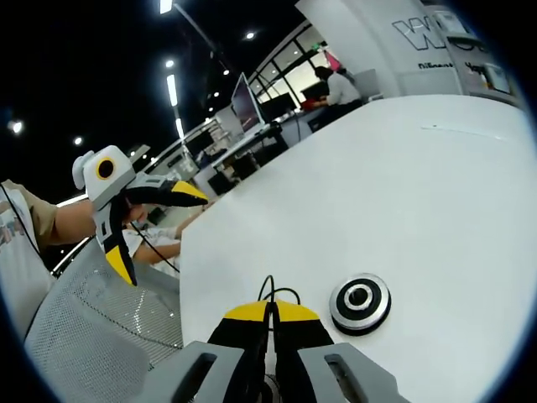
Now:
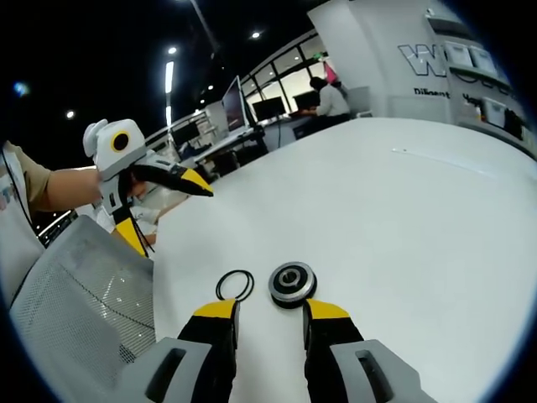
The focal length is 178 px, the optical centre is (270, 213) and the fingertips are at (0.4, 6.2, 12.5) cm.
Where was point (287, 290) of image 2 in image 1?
[355, 314]
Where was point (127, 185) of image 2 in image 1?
[122, 211]
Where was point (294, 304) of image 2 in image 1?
[363, 331]
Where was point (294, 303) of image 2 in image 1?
[364, 331]
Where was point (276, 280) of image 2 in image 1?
[340, 300]
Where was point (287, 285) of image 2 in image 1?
[356, 307]
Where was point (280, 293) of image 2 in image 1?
[346, 319]
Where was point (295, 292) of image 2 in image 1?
[367, 317]
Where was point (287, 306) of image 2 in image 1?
[353, 332]
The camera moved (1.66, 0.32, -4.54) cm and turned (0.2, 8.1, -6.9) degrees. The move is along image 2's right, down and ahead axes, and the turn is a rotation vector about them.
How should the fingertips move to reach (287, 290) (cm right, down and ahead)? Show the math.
Match in image 1: (355, 314)
Lens distortion: too large to triangulate
Estimated depth ≈ 13.9 cm
Right of the camera ≈ 1.4 cm
Down from the camera ≈ 6.4 cm
Offset = (right, down, depth) - fingertips = (1.4, 6.4, 13.9) - (0.4, 6.2, 12.5) = (1.0, 0.2, 1.4) cm
Between the fingers? maybe
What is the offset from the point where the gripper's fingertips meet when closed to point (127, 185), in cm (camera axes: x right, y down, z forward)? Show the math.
Match in image 1: (122, 211)
Lens distortion: too large to triangulate
Estimated depth ≈ 19.9 cm
Right of the camera ≈ -21.3 cm
Down from the camera ≈ -4.2 cm
Offset = (right, down, depth) - fingertips = (-21.3, -4.2, 19.9) - (0.4, 6.2, 12.5) = (-21.7, -10.4, 7.4) cm
Between the fingers? no
